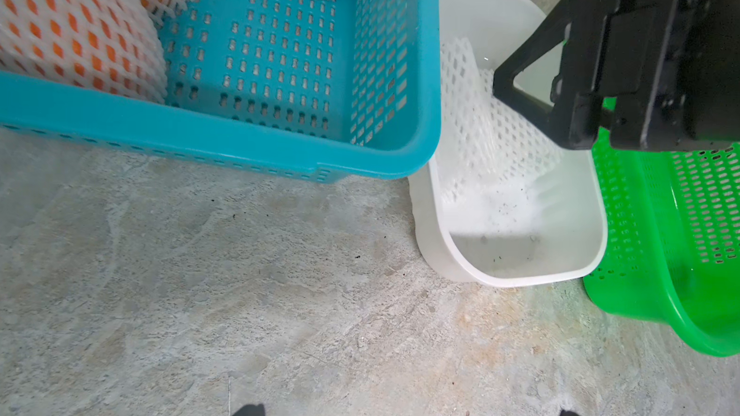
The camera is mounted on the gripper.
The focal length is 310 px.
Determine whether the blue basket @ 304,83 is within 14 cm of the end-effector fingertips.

No

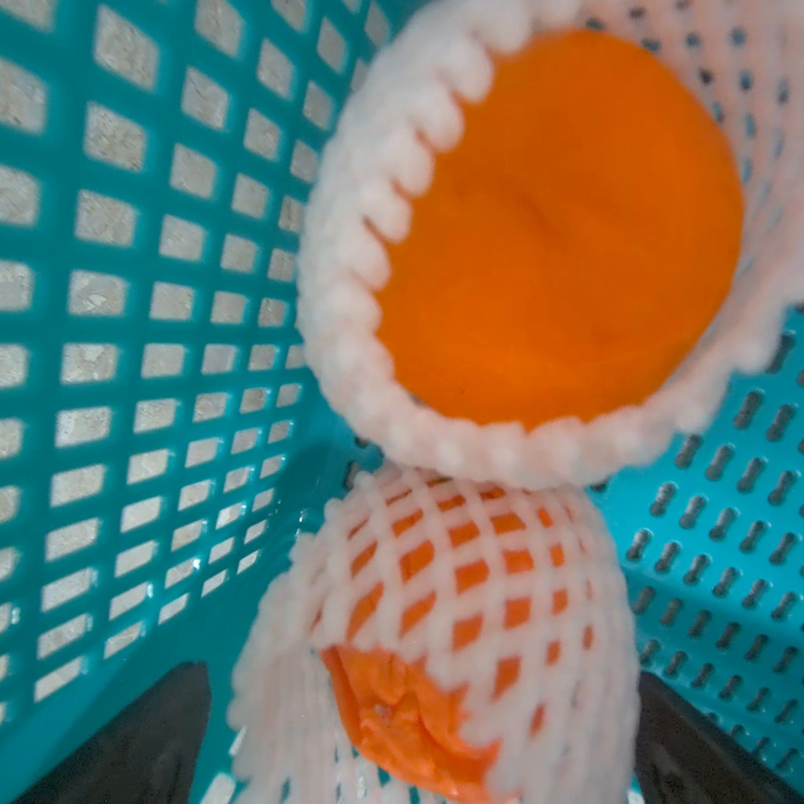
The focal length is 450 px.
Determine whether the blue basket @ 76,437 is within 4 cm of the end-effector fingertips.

No

